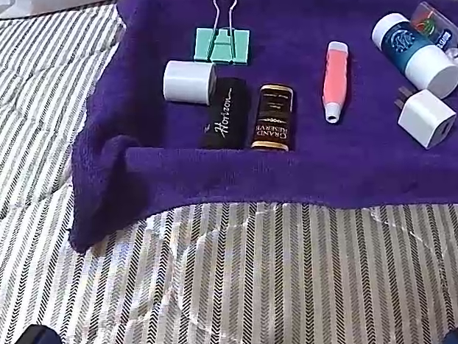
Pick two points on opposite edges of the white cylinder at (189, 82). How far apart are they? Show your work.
Actual size: about 3.6 cm
Opposite edges: (162, 79), (215, 85)
Apparent size = sqrt((215 - 162)^2 + (85 - 79)^2) = 53 px
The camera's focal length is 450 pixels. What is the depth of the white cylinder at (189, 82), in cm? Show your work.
Distance from the camera = focal length * actual size / apparent size = 450 * 3.6 / 53 = 30.6 cm
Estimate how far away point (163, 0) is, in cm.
35.0
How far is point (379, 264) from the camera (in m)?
0.244
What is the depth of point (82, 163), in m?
0.217
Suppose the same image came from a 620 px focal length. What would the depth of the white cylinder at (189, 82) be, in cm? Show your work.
Distance from the camera = focal length * actual size / apparent size = 620 * 3.6 / 53 = 42.1 cm
